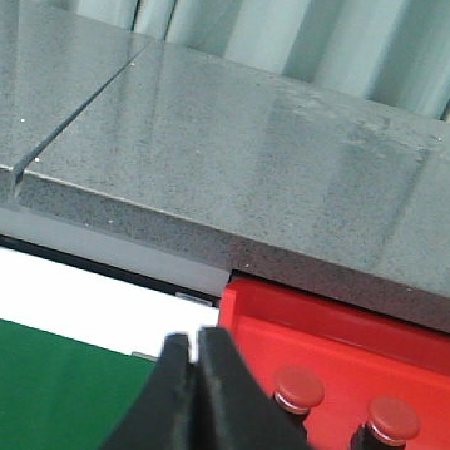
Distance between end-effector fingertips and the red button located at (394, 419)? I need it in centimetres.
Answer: 37.8cm
